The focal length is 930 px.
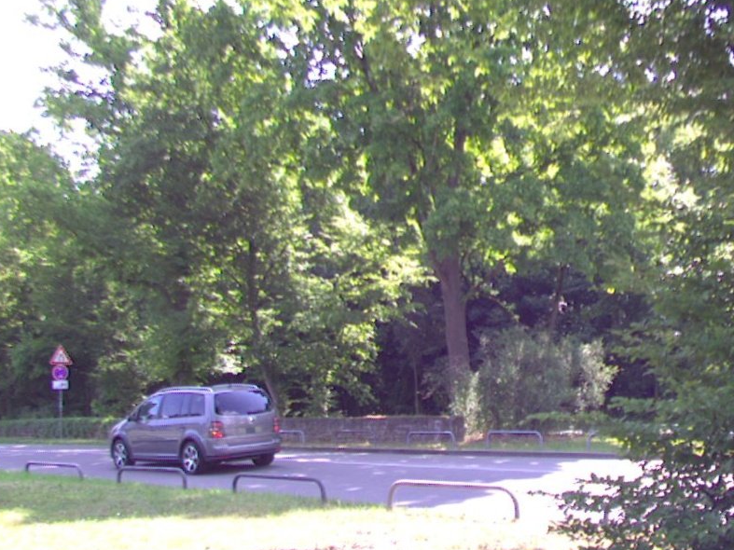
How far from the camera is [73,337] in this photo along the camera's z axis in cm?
4156

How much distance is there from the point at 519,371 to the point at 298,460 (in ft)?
30.5

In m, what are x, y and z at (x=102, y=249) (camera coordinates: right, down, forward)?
(-8.62, -0.73, 32.66)

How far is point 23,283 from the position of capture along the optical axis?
51567 millimetres

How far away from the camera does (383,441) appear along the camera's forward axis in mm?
26419

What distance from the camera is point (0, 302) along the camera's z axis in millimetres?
45944

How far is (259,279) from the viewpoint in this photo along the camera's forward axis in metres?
33.7

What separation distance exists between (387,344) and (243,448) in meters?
31.0

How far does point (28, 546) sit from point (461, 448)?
16.3m

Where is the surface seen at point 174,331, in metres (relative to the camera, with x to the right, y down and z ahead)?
(-6.64, 2.00, 33.95)

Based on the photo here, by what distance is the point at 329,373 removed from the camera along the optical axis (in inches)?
1255

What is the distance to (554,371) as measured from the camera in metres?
27.0

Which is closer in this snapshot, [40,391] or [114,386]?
[114,386]

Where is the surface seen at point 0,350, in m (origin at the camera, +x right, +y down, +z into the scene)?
(-17.15, 3.68, 46.89)

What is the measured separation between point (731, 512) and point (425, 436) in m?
19.3

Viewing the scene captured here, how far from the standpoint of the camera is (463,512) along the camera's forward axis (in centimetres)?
1063

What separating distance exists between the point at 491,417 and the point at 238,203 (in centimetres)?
1036

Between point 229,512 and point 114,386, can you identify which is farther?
point 114,386

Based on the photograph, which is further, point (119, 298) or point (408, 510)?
point (119, 298)

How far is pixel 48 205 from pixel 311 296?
10582mm

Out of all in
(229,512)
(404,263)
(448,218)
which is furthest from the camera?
(404,263)

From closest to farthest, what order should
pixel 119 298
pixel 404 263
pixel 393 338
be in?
1. pixel 404 263
2. pixel 119 298
3. pixel 393 338

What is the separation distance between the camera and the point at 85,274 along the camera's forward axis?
3871cm
